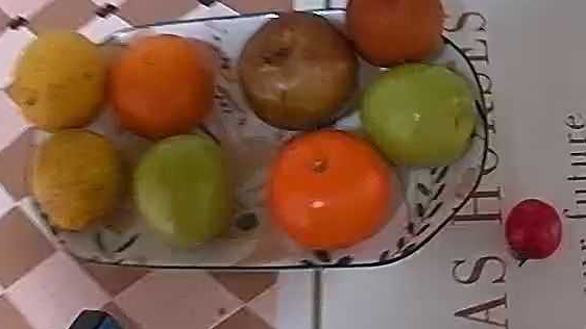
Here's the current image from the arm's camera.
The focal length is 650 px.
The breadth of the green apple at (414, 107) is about 5.9 cm.
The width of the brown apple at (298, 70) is 6.2 cm.
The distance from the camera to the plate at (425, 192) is 34.6 cm.
